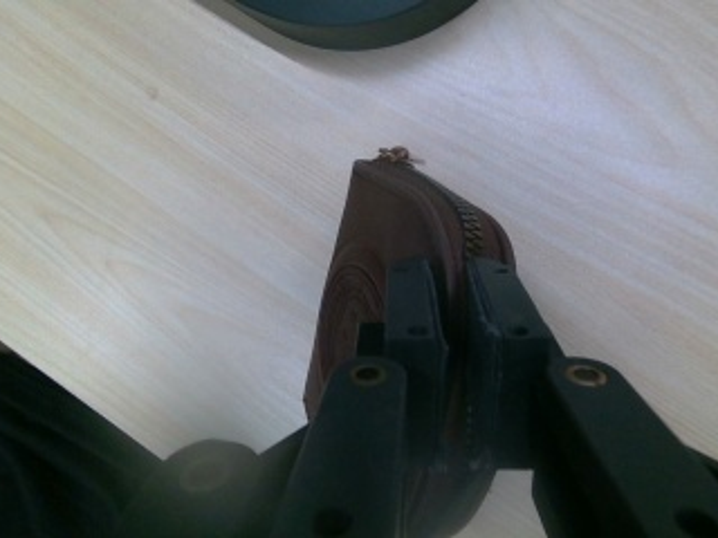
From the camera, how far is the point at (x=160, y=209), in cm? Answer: Around 23 centimeters.
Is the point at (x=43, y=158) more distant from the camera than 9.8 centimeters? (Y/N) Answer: Y.
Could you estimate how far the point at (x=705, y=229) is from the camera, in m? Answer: Around 0.18 meters.
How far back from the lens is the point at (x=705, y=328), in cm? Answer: Around 18 centimeters.
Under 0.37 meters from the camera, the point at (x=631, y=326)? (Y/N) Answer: Y.
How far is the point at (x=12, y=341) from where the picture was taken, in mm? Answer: Around 262 millimeters.
